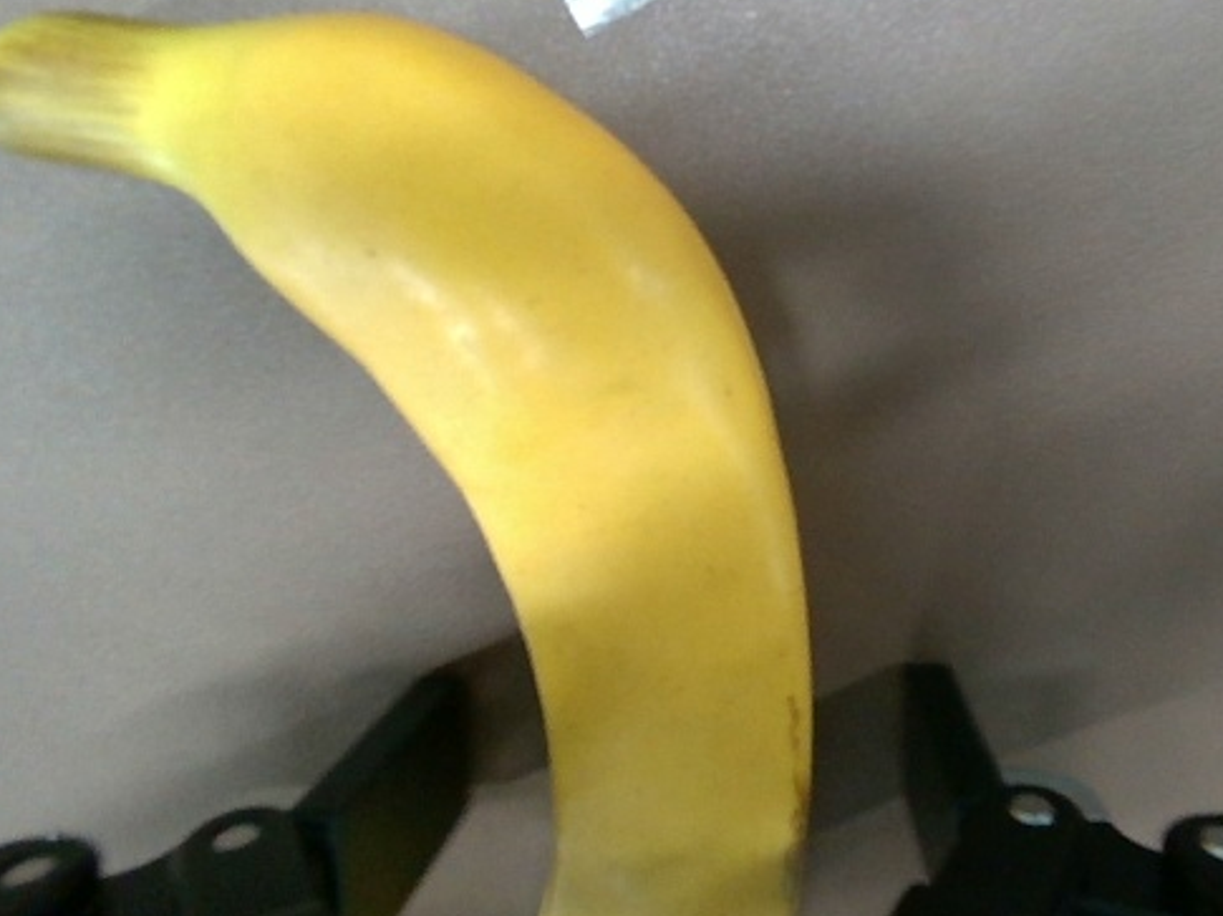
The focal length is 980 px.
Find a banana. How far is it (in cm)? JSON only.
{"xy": [566, 402], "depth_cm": 10.4}
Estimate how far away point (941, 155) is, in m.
0.129
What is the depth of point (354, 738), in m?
0.147
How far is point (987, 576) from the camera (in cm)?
14.3
